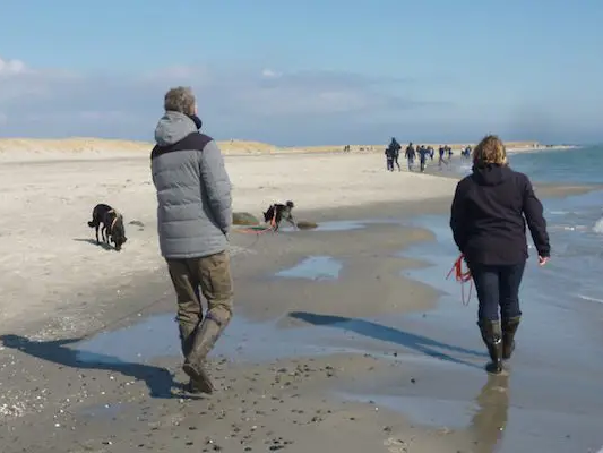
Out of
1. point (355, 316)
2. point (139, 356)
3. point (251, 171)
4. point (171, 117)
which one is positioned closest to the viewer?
point (171, 117)

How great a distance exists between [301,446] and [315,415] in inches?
19.9

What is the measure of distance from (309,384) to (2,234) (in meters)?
8.75

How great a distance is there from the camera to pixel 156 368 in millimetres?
5686

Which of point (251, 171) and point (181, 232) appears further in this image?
point (251, 171)

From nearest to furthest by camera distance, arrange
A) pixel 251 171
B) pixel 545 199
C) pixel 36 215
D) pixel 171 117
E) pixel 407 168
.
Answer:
pixel 171 117 < pixel 36 215 < pixel 545 199 < pixel 251 171 < pixel 407 168

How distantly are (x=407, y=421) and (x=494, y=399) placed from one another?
0.79 meters

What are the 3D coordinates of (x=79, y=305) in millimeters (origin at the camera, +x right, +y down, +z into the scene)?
(-2272, 805, 7936)

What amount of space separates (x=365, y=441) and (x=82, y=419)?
1697 millimetres

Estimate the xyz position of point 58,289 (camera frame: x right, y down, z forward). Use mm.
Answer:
(-2706, 698, 8610)

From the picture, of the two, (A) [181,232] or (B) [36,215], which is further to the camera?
(B) [36,215]

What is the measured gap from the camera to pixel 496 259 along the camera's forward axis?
17.9ft

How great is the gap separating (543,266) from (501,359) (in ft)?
18.1

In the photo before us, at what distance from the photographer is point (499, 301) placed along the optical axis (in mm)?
5691

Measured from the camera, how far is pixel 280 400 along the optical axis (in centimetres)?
492

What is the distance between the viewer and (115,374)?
5.51 m

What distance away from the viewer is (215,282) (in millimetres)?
4900

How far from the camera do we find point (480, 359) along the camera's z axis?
6057 mm

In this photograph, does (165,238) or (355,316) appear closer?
(165,238)

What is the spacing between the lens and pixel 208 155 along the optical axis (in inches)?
185

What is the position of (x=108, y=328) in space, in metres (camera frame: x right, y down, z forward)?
(-1.75, 0.93, 7.02)

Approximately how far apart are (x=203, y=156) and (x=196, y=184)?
179mm

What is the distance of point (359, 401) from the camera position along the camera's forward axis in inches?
194
